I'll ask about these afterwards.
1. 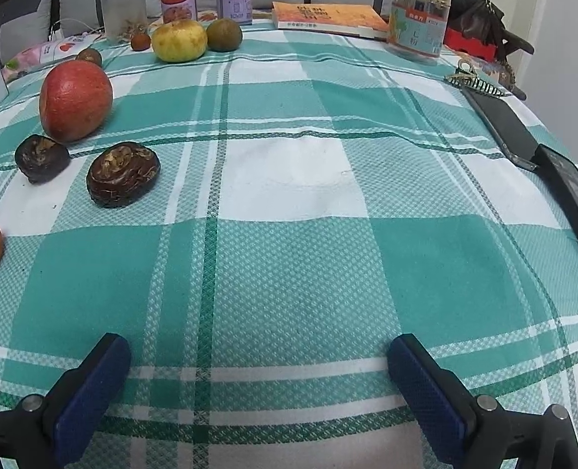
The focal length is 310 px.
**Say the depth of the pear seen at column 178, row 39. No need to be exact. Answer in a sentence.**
Along the camera's viewing axis, the pear seen at column 178, row 39 is 28 cm out.

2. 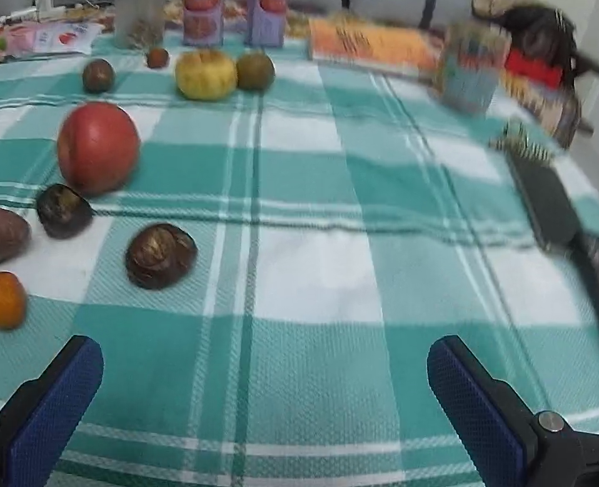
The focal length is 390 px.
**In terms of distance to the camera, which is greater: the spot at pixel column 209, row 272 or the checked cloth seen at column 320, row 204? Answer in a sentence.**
Comparing the checked cloth seen at column 320, row 204 and the spot at pixel column 209, row 272, the more distant object is the checked cloth seen at column 320, row 204.

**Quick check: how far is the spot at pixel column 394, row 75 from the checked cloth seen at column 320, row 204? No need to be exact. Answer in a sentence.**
The segment joining the spot at pixel column 394, row 75 and the checked cloth seen at column 320, row 204 has a length of 35 cm.

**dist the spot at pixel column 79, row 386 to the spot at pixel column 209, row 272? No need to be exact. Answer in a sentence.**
The distance from the spot at pixel column 79, row 386 to the spot at pixel column 209, row 272 is 14 cm.

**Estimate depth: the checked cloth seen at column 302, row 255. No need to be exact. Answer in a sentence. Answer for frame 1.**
In camera coordinates, the checked cloth seen at column 302, row 255 has a depth of 14 cm.

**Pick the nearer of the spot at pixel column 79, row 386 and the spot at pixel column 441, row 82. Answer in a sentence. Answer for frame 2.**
Comparing how far the spot at pixel column 79, row 386 and the spot at pixel column 441, row 82 are from the camera, the nearer is the spot at pixel column 79, row 386.

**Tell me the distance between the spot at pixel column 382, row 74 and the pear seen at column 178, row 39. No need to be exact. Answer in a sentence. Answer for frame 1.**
The pear seen at column 178, row 39 lies at a distance from the spot at pixel column 382, row 74 of about 23 cm.

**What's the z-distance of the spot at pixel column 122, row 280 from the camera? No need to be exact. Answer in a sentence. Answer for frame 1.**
The photo places the spot at pixel column 122, row 280 at a depth of 12 cm.

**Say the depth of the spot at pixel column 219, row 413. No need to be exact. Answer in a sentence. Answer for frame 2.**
Measured from the camera, the spot at pixel column 219, row 413 is 17 cm away.

